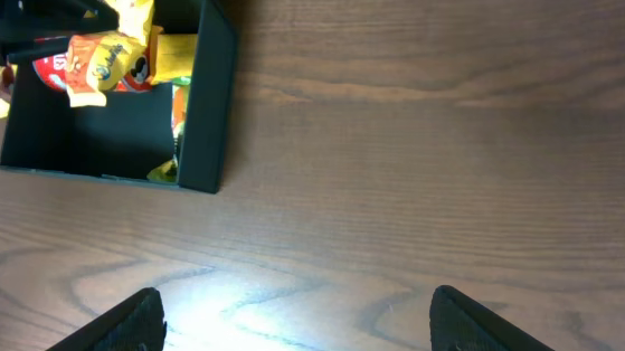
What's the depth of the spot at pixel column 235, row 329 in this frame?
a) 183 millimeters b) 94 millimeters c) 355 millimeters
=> c
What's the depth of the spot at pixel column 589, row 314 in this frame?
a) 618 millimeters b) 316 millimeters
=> b
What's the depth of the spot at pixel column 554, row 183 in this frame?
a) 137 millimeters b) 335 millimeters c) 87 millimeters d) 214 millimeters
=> b
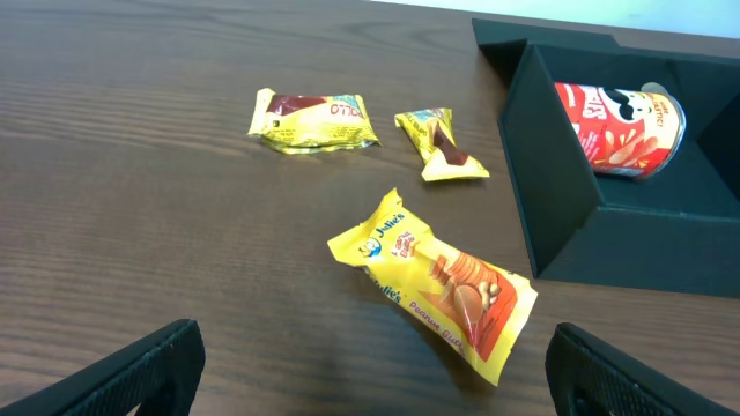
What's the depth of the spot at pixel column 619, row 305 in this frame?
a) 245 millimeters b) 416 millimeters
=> a
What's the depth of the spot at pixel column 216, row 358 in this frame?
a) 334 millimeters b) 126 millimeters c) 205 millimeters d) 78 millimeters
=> c
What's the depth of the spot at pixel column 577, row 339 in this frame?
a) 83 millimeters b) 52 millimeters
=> a
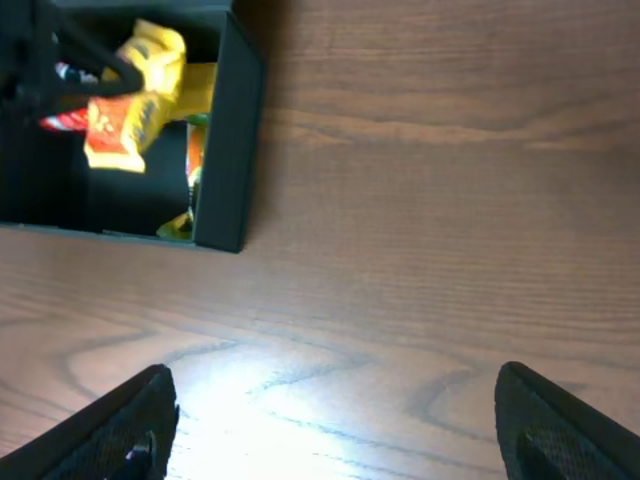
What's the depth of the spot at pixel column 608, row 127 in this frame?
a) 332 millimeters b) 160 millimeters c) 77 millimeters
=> a
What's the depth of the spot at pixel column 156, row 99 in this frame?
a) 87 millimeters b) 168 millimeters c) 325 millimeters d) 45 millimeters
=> c
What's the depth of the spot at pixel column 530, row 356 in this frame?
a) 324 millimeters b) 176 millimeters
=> a
